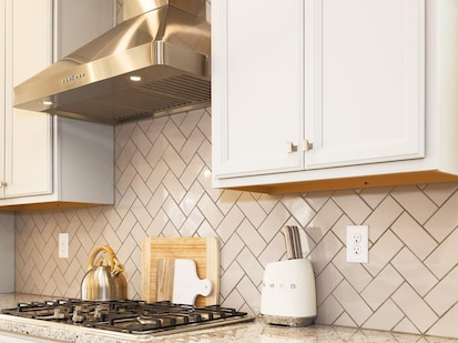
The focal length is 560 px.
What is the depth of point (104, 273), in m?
2.482
